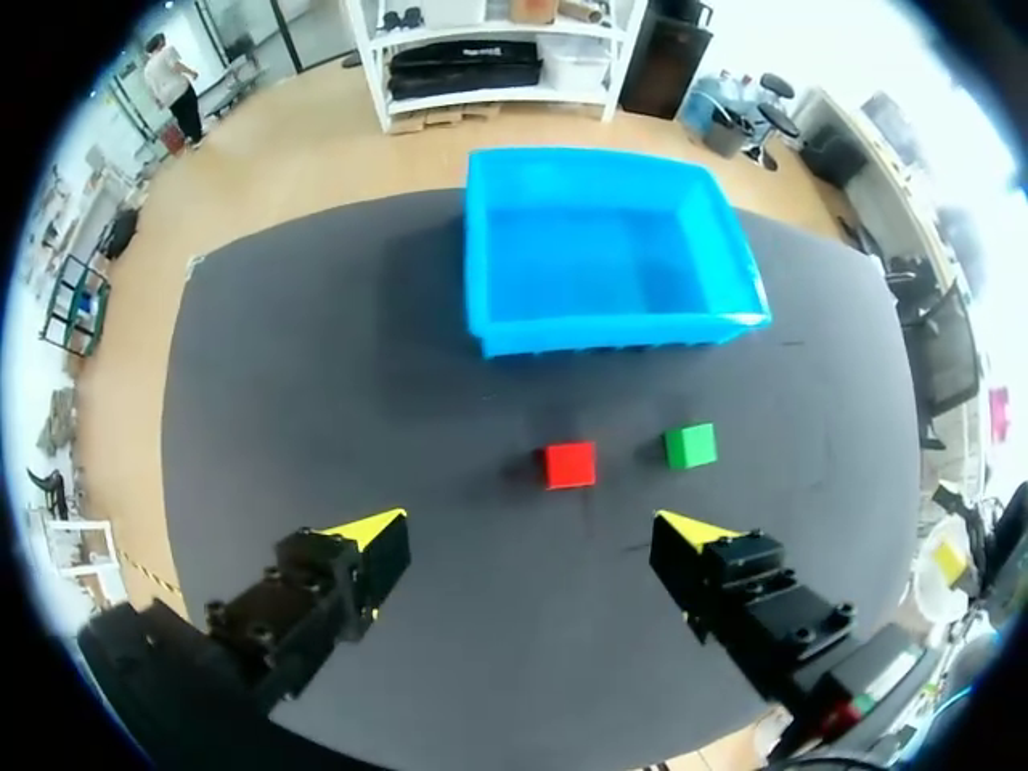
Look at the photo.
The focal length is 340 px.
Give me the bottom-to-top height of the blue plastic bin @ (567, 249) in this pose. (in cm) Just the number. 7.4
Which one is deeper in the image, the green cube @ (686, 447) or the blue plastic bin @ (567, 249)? blue plastic bin
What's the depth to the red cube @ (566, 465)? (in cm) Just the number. 22.4
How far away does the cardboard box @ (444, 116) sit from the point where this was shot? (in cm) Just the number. 116.4
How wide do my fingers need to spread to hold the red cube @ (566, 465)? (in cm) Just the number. 3.3
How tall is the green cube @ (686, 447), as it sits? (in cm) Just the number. 2.9
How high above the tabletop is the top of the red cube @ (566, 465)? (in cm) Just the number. 2.8
